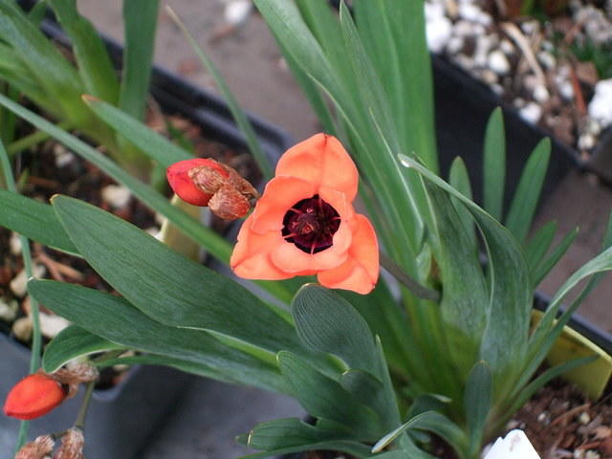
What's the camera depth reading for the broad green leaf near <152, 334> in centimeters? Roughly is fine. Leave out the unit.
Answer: 46
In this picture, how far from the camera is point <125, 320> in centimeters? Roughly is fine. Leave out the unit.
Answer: 46
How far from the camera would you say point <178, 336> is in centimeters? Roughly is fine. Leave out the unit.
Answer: 47
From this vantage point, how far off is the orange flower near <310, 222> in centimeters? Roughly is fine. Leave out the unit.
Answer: 43
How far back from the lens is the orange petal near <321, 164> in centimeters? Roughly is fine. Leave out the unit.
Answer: 41
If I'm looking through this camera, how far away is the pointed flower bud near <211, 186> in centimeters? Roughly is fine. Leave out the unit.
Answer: 42
